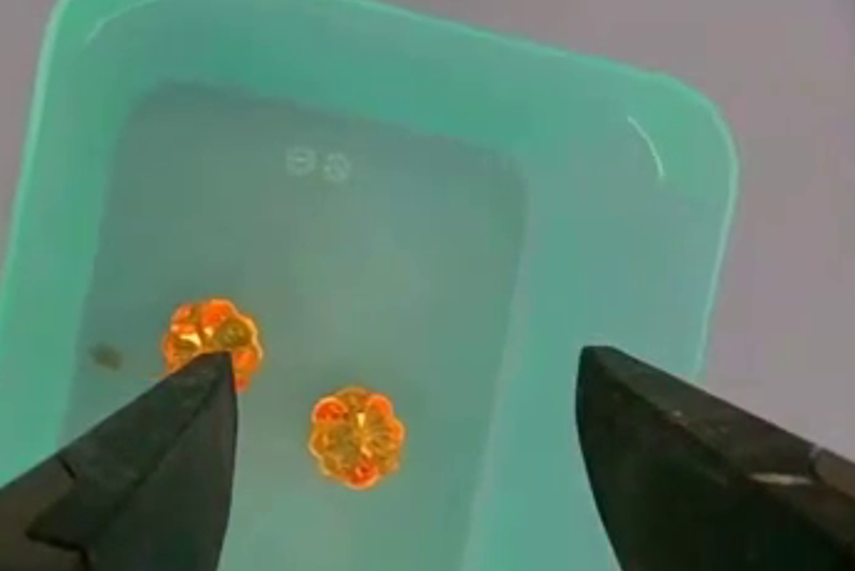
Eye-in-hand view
To grab the teal bin at (x=443, y=189), do I steer left or right?
right
how far ahead of the gripper tips is the teal bin at (x=443, y=189) along its axis
Give it in cm. Leave out the unit.
10.4
